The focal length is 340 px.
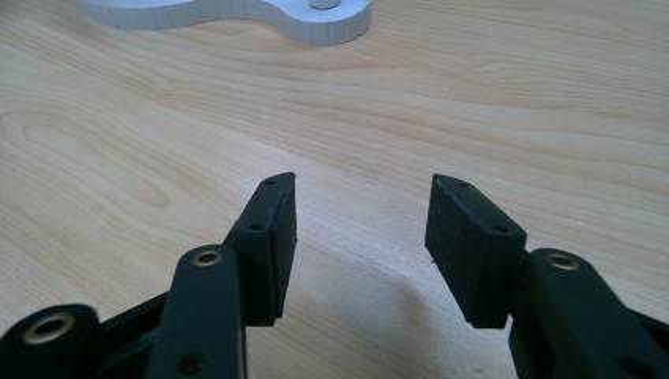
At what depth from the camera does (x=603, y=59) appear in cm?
19.2

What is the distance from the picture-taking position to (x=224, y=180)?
0.152 m

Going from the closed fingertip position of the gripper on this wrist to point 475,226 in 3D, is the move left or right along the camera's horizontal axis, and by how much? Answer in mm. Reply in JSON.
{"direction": "right", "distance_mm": 22}

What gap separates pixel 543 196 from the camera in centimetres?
14.1

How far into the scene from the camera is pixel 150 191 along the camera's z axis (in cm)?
15.1

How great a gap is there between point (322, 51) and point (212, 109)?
0.250 ft

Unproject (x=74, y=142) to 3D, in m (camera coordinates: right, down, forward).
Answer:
(-0.130, -0.023, 0.171)

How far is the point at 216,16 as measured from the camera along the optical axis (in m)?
0.234

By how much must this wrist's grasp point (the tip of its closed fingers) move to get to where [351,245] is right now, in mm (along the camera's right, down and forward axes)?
(-2, 15, 19)

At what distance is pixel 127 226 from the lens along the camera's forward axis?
0.461ft

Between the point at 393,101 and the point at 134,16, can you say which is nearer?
the point at 393,101

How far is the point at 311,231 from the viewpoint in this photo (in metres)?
0.136

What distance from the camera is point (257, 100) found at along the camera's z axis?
0.604 ft

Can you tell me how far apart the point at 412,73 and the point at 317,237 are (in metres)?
0.113

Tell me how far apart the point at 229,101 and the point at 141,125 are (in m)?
0.046

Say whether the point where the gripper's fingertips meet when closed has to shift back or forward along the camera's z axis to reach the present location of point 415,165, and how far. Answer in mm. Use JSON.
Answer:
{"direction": "forward", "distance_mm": 41}

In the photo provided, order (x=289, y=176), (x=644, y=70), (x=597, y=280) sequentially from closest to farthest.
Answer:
(x=597, y=280), (x=289, y=176), (x=644, y=70)

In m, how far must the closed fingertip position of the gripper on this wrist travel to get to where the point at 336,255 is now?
0.026

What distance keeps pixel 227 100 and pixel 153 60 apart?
0.221 feet

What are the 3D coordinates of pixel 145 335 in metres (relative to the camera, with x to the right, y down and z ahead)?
(-0.035, 0.028, 0.064)

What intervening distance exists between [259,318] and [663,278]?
0.138 meters

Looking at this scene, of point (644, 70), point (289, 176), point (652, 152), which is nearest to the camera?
point (289, 176)

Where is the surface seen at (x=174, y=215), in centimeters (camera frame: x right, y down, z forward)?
(-6.7, 1.1, 14.3)

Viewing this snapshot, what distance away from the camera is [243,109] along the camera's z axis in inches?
7.09

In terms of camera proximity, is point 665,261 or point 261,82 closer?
point 665,261

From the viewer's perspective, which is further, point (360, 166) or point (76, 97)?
point (76, 97)

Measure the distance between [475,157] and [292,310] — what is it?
0.337ft
